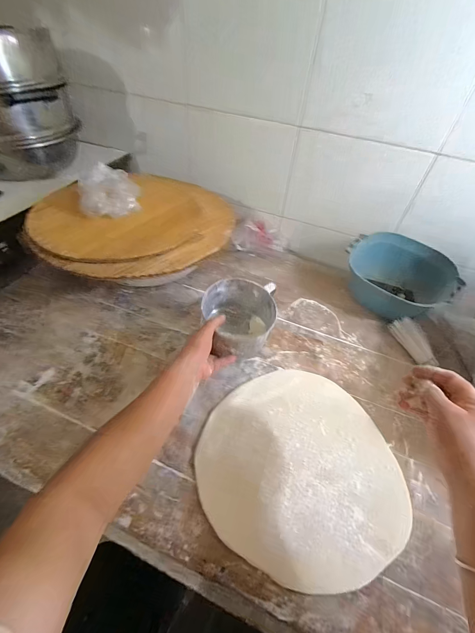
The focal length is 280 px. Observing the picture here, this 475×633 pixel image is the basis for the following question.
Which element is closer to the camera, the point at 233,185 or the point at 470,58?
the point at 470,58

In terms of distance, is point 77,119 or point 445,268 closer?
point 445,268

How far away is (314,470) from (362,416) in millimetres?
142

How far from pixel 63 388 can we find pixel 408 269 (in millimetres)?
865

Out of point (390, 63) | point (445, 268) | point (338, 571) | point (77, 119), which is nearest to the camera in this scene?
point (338, 571)

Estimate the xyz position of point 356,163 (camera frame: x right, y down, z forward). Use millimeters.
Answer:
(320, -412, 762)

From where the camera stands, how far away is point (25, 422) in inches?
18.40

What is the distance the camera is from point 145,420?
1.198 feet

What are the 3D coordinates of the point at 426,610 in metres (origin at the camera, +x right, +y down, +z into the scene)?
(0.242, 0.377, 0.363)

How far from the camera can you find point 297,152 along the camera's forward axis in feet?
2.55

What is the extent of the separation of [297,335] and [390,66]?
61.2 centimetres

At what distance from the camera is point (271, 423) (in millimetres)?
501

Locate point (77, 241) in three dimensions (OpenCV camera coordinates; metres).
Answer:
(-0.303, -0.142, 0.539)

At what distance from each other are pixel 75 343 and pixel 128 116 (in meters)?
0.75

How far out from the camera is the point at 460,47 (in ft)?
1.77

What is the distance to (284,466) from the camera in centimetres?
46.0

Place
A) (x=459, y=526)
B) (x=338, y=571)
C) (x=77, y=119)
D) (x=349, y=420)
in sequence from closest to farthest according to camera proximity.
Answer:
(x=459, y=526), (x=338, y=571), (x=349, y=420), (x=77, y=119)

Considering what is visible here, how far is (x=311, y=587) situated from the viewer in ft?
1.22

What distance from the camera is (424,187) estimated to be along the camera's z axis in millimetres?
710

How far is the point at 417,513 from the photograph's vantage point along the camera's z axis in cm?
43.5

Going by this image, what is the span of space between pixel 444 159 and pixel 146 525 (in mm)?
931

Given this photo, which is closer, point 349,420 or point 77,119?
point 349,420

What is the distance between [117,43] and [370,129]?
0.74 meters
